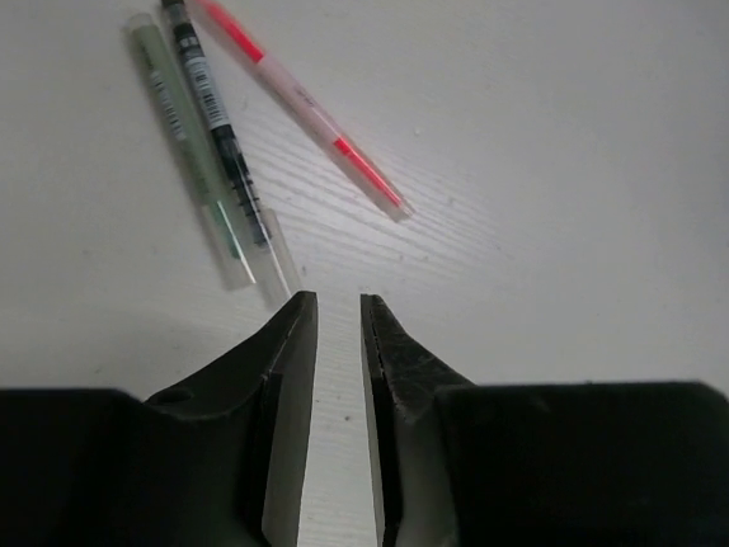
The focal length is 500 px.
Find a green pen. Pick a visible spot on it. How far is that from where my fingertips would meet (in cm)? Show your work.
Where the fingertips would meet: at (337, 303), depth: about 14.9 cm
Green pen: at (216, 198), depth: about 20.6 cm
Ahead = object depth - fingertip depth = 20.6 - 14.9 = 5.7 cm
Right of the fingertips: about -5.2 cm
Down from the fingertips: about -3.7 cm
Straight-line distance = sqrt(ahead^2 + right^2 + down^2) = sqrt(5.7^2 + (-5.2)^2 + (-3.7)^2) = 8.6 cm
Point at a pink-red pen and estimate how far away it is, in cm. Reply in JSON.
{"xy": [334, 141], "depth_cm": 23.2}
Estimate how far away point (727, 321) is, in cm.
36.1
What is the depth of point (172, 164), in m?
0.20
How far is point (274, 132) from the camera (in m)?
0.23
